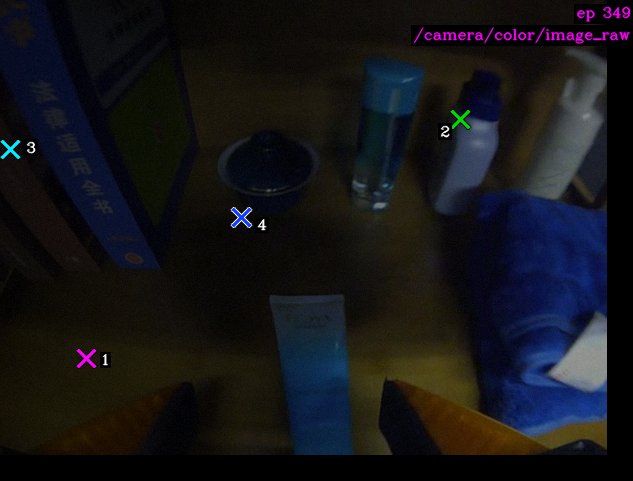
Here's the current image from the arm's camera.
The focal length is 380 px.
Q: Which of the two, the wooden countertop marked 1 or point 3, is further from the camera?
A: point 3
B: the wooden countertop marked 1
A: B
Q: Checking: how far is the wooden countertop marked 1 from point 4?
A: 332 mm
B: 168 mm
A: B
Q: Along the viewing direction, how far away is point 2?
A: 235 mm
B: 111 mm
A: A
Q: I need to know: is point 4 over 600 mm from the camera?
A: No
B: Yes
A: A
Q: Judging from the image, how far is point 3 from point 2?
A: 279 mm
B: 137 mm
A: A
